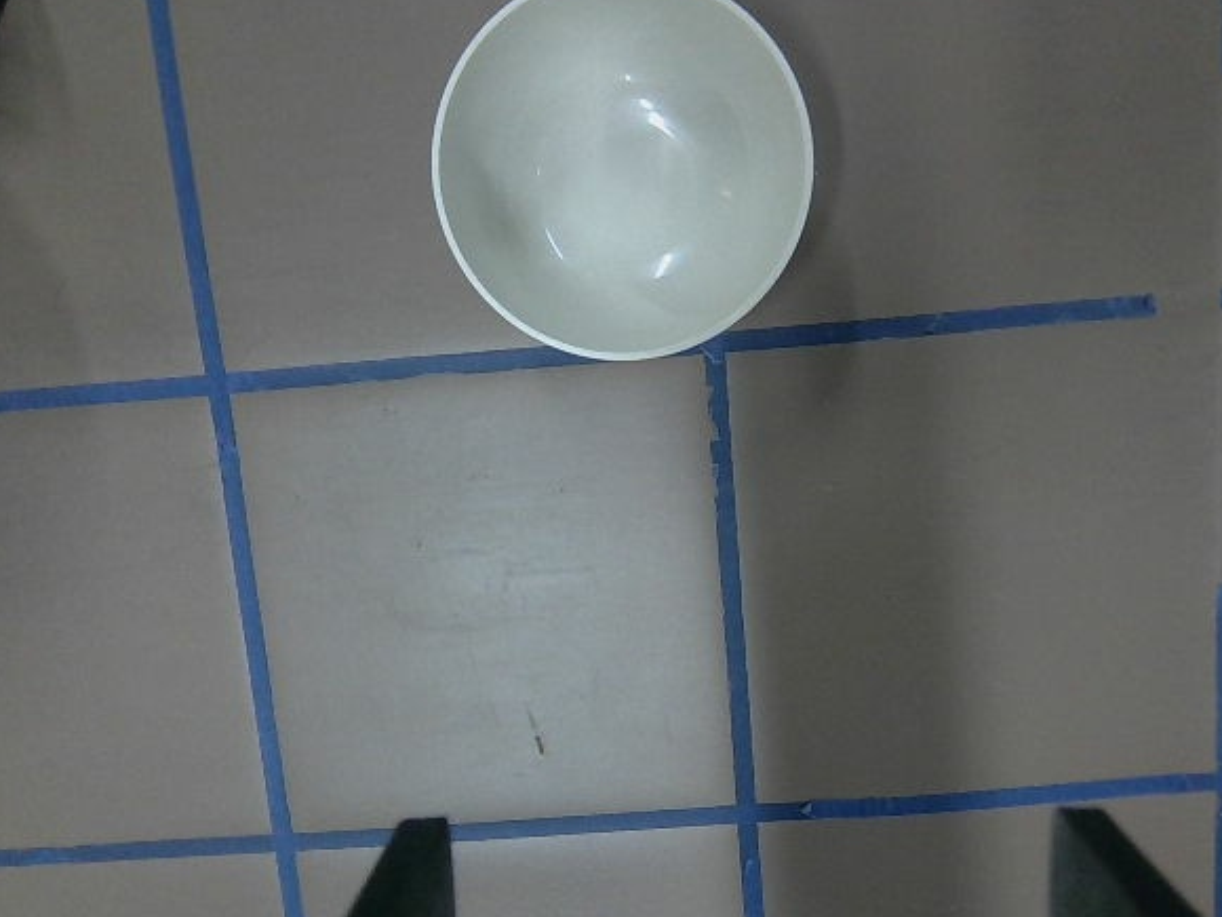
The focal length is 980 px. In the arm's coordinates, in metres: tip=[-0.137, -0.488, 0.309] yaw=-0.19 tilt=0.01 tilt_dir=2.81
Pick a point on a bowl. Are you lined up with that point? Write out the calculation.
Bowl: at (624, 150)
Going straight down, the gripper lands at: (709, 527)
Offset right in the picture ≈ -0.035 m
Offset up in the picture ≈ 0.178 m
Picture right, in the arm's axes = (cos(yaw), sin(yaw)) = (cos(-0.19), sin(-0.19)) = (0.982, -0.189)
Picture up, in the arm's axes = (-sin(yaw), cos(yaw)) = (0.189, 0.982)
Move = offset right · picture right + offset up · picture up = -0.035 · (0.982, -0.189) + 0.178 · (0.189, 0.982) = (-0.001, 0.181) m
Goal = tip + move = (-0.137, -0.488) + (-0.001, 0.181) = (-0.138, -0.307) m
Distance to move = √((-0.001)² + 0.181²) = 0.181 m
Lined up (within 0.02 m)? 0.181 ≥ 0.02, so no
